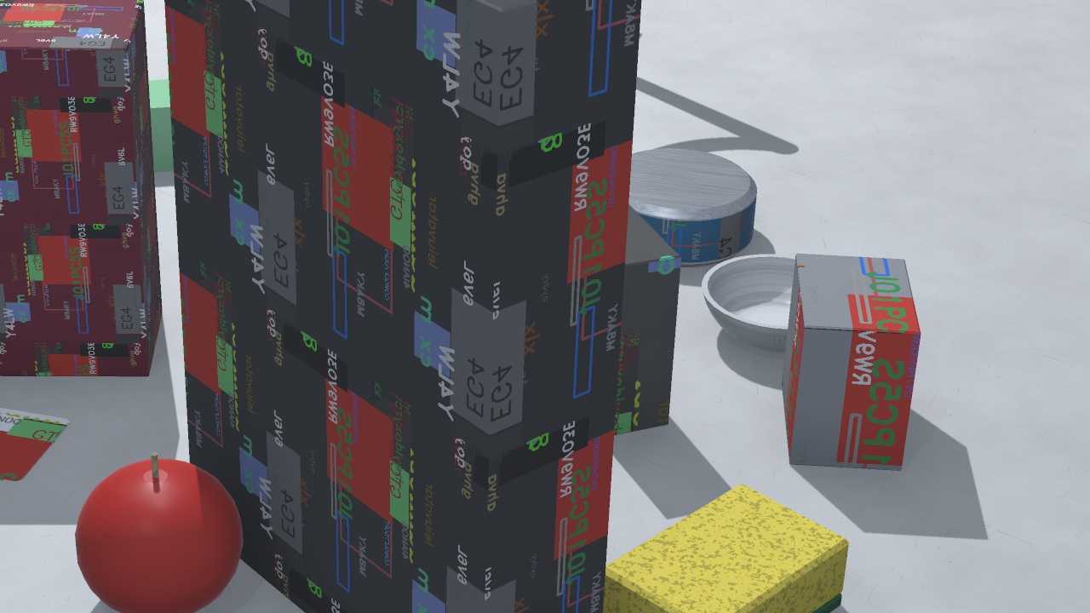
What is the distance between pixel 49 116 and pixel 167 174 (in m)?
0.27

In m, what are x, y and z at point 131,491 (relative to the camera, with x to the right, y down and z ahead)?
(-0.162, 0.072, 0.816)

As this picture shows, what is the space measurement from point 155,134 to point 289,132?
46.5 centimetres

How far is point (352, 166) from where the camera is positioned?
72.1 centimetres

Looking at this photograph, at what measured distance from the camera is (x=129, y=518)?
2.651 ft

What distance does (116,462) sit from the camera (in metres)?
0.94

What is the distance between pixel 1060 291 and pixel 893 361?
0.23m

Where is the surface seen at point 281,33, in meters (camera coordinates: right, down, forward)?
(-0.092, -0.096, 0.731)

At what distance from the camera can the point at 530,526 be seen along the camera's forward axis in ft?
2.43

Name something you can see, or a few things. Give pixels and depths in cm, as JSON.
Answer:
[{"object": "box", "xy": [849, 362], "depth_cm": 93.0}]

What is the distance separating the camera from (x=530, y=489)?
0.73 m

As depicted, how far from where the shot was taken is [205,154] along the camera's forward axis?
0.80 m

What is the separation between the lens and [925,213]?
1.19 metres

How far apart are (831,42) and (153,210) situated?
22.43 inches

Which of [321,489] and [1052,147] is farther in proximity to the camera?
[1052,147]

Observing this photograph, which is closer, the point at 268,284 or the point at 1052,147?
the point at 268,284

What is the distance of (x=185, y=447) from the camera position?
953 mm

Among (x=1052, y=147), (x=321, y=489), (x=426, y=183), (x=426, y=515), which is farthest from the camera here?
(x=1052, y=147)
